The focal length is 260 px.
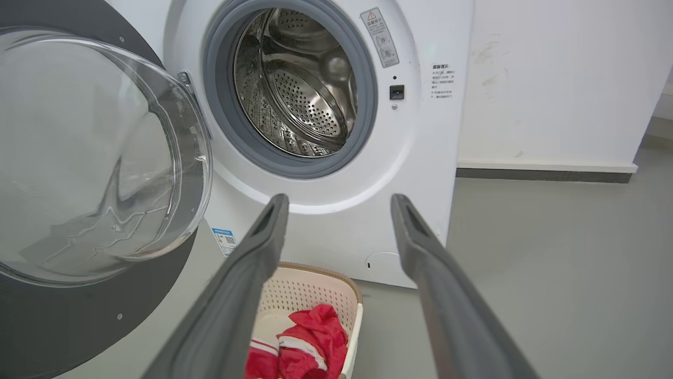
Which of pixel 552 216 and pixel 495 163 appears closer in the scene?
pixel 552 216

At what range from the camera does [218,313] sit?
6.4 centimetres

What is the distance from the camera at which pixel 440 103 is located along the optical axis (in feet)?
1.247

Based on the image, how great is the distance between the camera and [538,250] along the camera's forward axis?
2.287 ft

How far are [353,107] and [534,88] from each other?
1.956 feet

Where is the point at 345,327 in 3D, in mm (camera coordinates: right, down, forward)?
(24, 299, 551)

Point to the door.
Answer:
[78, 316]

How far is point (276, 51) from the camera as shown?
79.6 centimetres

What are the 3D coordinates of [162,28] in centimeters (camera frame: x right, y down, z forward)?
(-30.6, -28.2, 45.0)

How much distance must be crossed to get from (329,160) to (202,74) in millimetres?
298

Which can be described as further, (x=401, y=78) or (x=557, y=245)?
(x=557, y=245)

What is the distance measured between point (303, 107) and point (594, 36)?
2.915ft

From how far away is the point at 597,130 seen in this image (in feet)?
2.686

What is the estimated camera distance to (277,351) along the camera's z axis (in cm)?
46.6

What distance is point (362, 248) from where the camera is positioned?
1.943 feet

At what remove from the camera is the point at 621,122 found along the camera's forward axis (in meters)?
0.787

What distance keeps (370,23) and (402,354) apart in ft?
1.990

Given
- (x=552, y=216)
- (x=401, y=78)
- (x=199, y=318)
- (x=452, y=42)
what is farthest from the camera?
(x=552, y=216)
